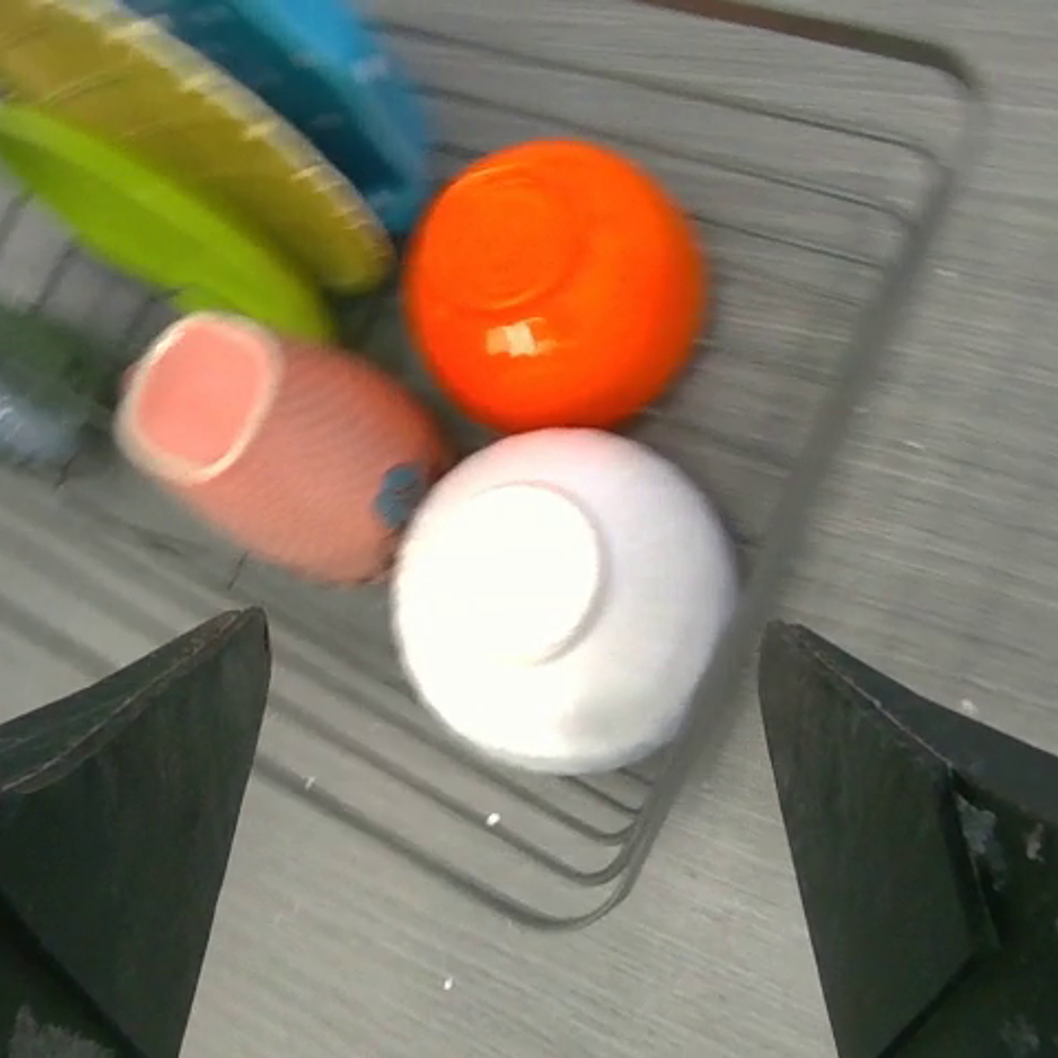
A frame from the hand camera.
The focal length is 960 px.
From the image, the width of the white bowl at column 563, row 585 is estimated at 4 inches.
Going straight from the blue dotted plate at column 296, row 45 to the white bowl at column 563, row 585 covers 7 inches.
